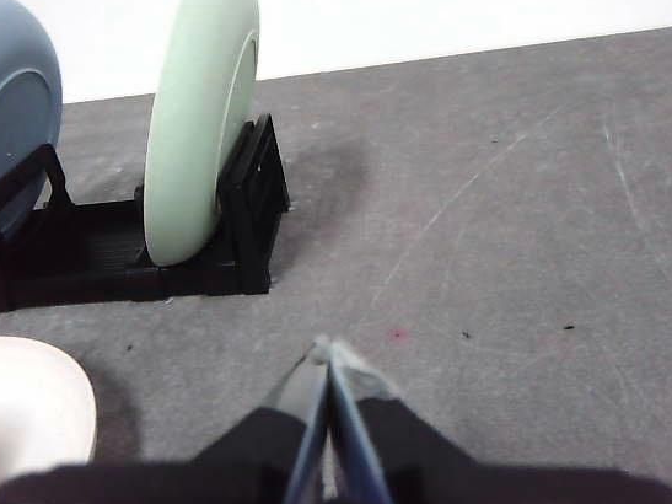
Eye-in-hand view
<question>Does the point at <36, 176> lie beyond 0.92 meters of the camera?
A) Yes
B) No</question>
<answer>B</answer>
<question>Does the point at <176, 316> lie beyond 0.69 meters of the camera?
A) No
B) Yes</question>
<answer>A</answer>
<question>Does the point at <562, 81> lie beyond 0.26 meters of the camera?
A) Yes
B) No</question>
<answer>A</answer>
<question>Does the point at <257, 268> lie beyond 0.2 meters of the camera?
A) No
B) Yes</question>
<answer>B</answer>
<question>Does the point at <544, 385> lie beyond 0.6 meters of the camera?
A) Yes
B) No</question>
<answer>B</answer>
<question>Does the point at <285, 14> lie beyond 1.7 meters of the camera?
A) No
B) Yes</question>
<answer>A</answer>
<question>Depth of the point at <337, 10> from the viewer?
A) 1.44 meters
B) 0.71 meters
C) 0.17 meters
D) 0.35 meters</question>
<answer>B</answer>
